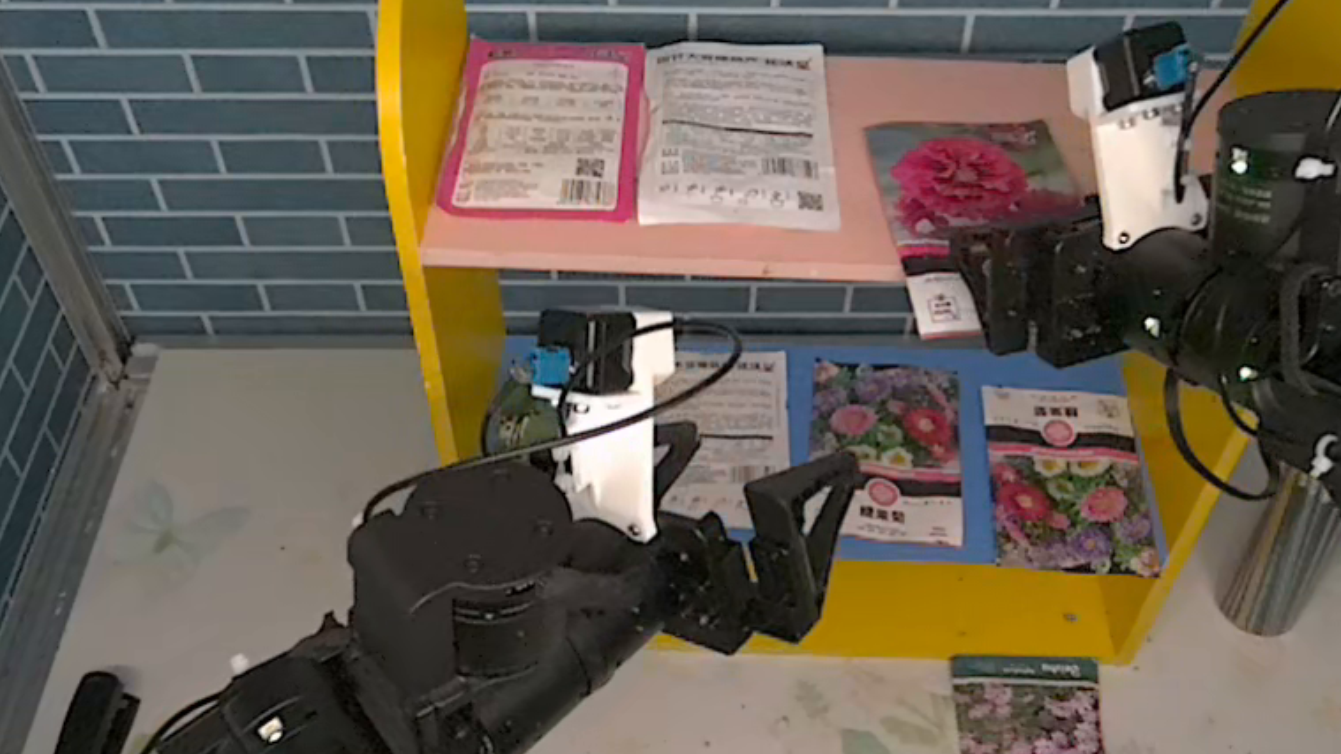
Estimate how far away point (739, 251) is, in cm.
72.3
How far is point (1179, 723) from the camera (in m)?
0.984
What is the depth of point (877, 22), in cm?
101.1
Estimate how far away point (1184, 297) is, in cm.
55.1
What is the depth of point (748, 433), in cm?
97.3
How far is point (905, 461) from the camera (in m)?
0.961
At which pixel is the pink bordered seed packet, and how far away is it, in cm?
(541, 133), 77.0 cm
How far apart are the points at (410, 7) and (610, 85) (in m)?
0.175
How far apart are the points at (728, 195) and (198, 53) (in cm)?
53.7
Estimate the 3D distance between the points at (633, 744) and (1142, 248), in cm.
55.6
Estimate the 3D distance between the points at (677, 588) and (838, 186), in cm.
31.8
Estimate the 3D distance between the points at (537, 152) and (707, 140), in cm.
10.0
